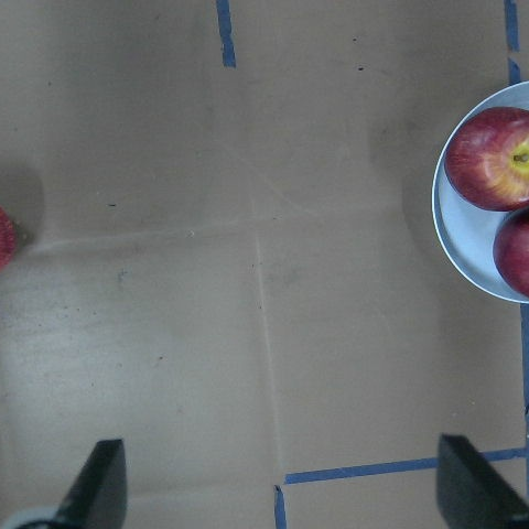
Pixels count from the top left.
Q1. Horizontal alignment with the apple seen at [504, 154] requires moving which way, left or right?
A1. right

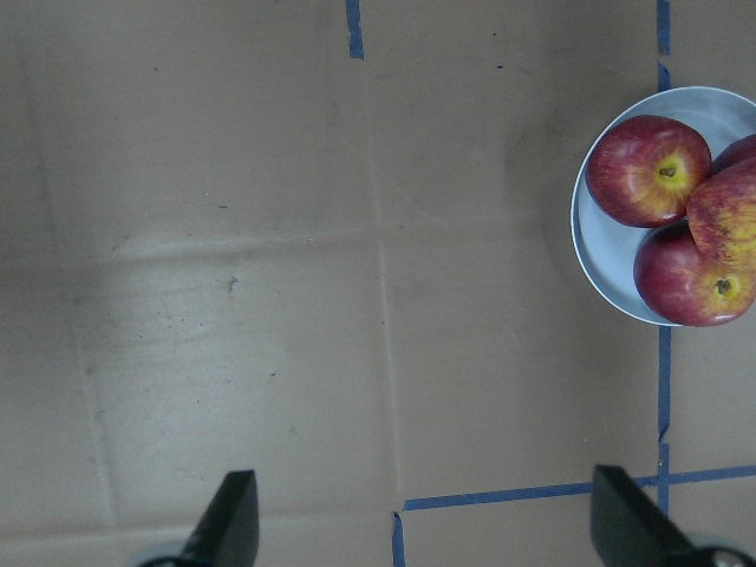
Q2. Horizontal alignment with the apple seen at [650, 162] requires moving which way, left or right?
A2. right

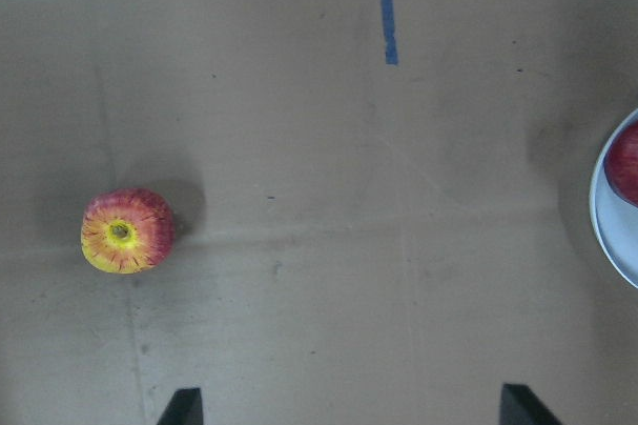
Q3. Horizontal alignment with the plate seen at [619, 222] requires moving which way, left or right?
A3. right

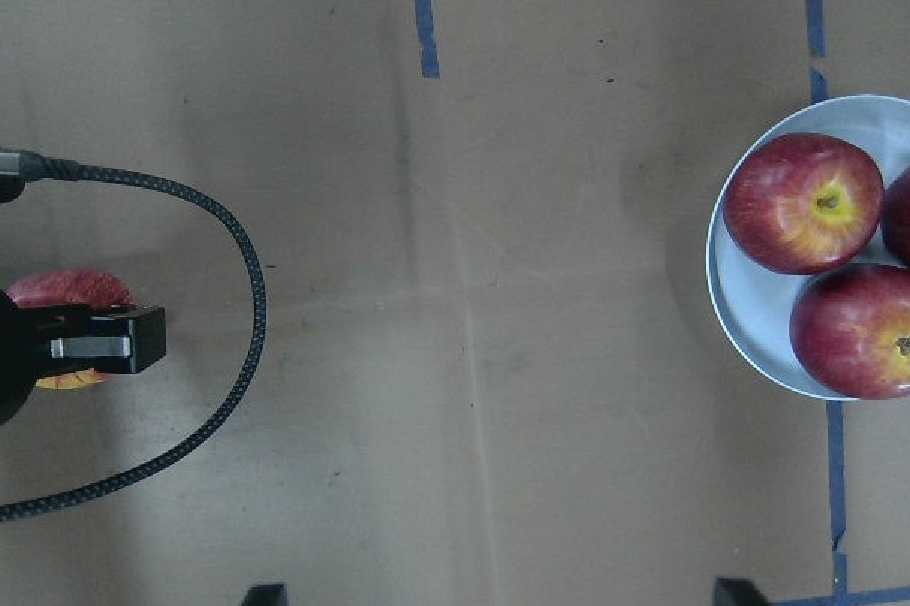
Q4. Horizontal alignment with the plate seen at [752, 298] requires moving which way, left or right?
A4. right

